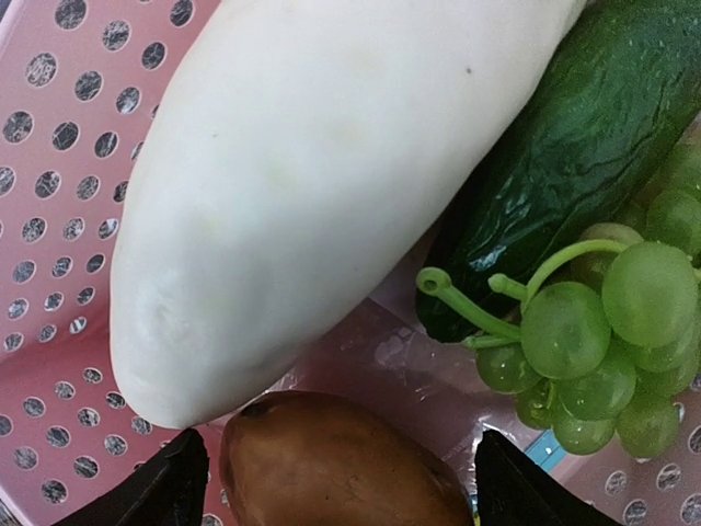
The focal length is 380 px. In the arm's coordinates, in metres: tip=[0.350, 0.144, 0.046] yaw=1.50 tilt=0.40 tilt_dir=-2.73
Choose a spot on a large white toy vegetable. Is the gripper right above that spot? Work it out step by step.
Large white toy vegetable: pixel (320, 128)
Spot straight below the gripper: (341, 454)
Error right in the image ≈ 0.004 m
Error up in the image ≈ 0.076 m
Image right, in the arm's axes = (cos(yaw), sin(yaw)) = (cos(1.50), sin(1.50)) = (0.071, 0.997)
Image up, in the arm's axes = (-sin(yaw), cos(yaw)) = (-0.997, 0.071)
Move = error right × image right + error up × image up = 0.004 × (0.071, 0.997) + 0.076 × (-0.997, 0.071) = (-0.075, 0.009) m
Target = tip + move = (0.350, 0.144) + (-0.075, 0.009) = (0.275, 0.153) m
Length of the move = √((-0.075)² + 0.009²) = 0.076 m
Lined up (within 0.02 m)? 0.076 ≥ 0.02, so no
